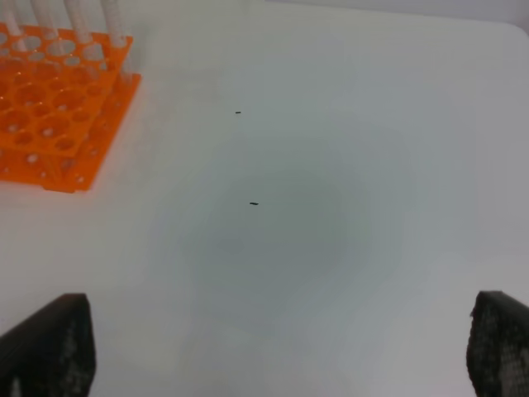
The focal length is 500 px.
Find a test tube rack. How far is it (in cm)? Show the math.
Location: (67, 97)
Edges: (62, 191), (71, 30)
Size in pixels = √((71 − 62)² + (191 − 30)²) = 161 px
Real size ≈ 16.1 cm
Distance = focal length × real size ÷ size in pixels = 500 × 16.1 ÷ 161 = 50.0 cm
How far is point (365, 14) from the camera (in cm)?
66.6
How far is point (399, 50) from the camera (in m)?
0.619
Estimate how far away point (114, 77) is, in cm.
49.2
